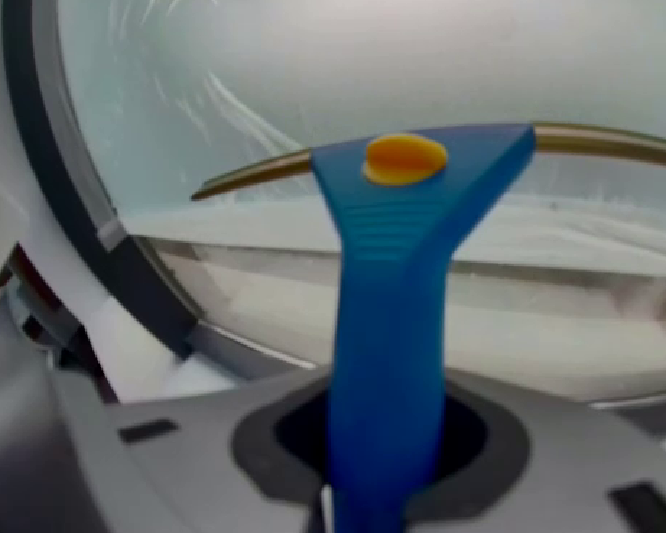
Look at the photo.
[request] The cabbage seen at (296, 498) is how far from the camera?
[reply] No cabbage in view, so I can't say.
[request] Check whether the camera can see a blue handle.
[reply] yes
